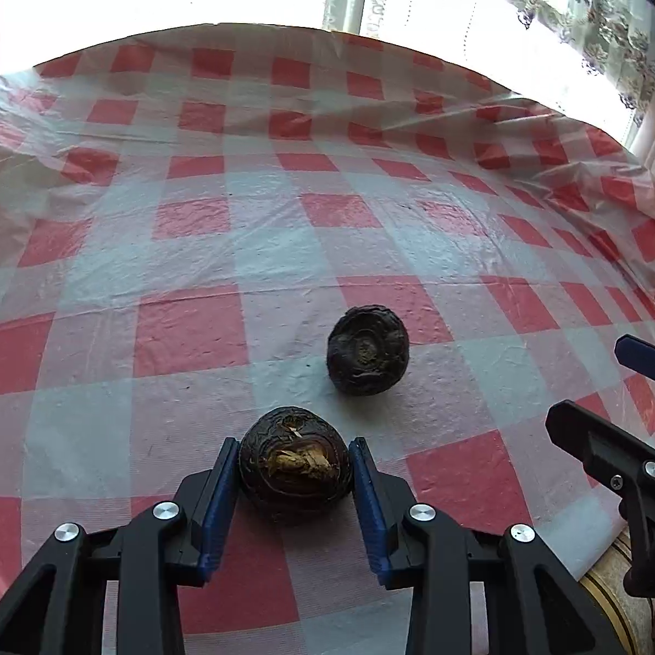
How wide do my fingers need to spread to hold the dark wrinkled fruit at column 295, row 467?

3.8cm.

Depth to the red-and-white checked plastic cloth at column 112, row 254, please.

19.5cm.

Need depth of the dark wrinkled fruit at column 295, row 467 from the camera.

10.2cm.

